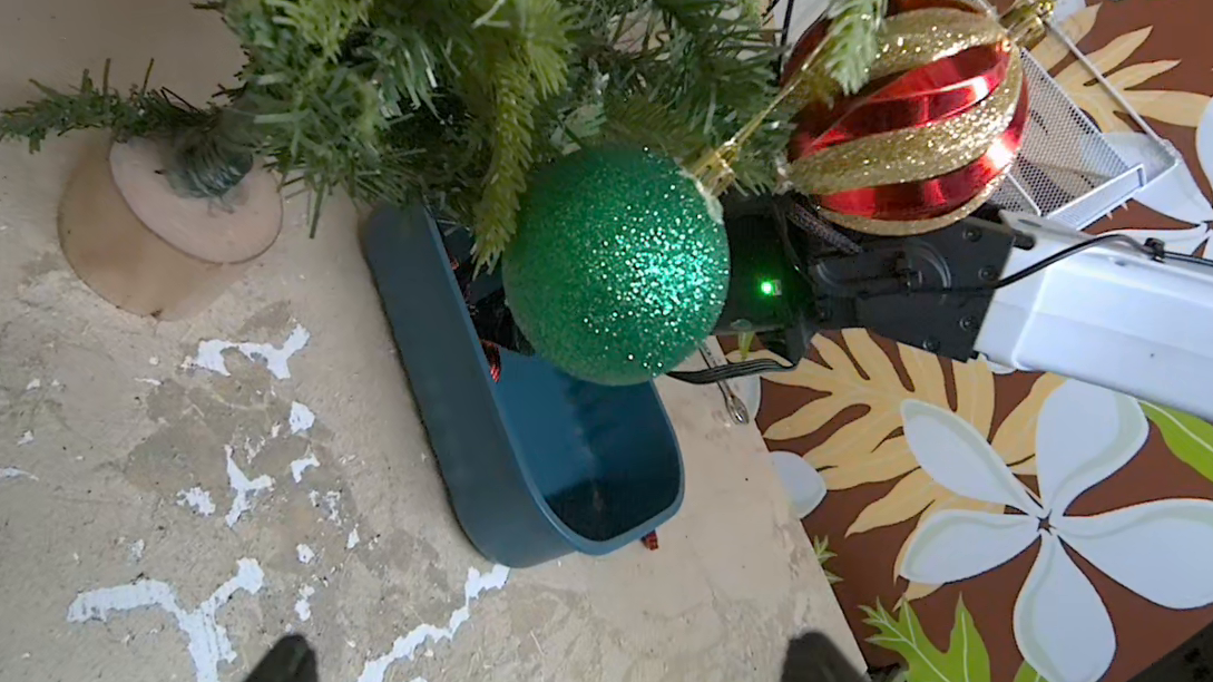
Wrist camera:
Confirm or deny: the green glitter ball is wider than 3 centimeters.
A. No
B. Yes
B. Yes
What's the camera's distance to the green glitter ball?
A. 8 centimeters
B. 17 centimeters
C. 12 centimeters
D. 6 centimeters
B. 17 centimeters
